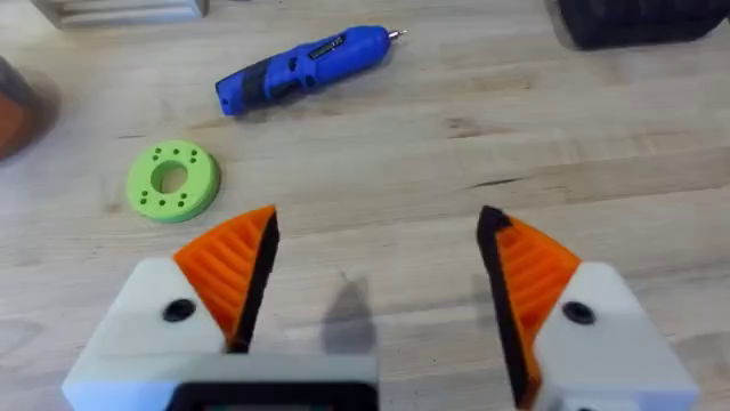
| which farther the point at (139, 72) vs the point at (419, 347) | the point at (139, 72) |
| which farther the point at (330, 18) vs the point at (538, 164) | the point at (330, 18) |
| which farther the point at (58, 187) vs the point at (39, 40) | the point at (39, 40) |
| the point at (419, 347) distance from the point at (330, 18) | 40 cm |
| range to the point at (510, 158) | 46 cm |
